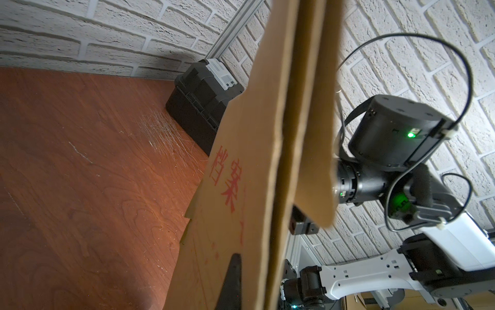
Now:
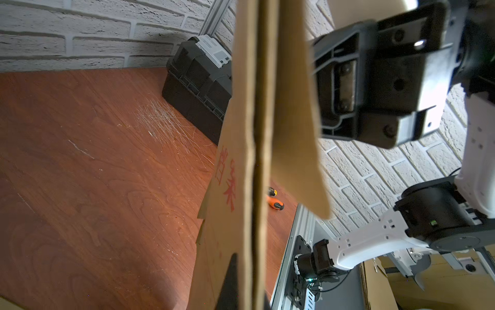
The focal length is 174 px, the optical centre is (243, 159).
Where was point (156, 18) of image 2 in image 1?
[170, 37]
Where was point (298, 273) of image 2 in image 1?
[283, 298]
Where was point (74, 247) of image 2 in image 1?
[61, 256]
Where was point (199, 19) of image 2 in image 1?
[208, 43]
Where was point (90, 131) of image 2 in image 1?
[92, 135]
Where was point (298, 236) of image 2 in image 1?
[285, 260]
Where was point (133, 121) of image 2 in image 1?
[135, 129]
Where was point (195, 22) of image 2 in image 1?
[204, 45]
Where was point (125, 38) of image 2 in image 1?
[138, 50]
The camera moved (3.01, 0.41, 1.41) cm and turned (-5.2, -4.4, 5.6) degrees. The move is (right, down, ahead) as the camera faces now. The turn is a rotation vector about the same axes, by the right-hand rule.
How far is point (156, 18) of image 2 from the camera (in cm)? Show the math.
Match in image 1: (170, 37)
Lens distortion: small, but non-square pixels can throw off triangulation
Depth by eye: about 47.7 cm
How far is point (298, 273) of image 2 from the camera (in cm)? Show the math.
Match in image 1: (283, 298)
Lens distortion: small, but non-square pixels can throw off triangulation
Depth by eye: about 50.9 cm
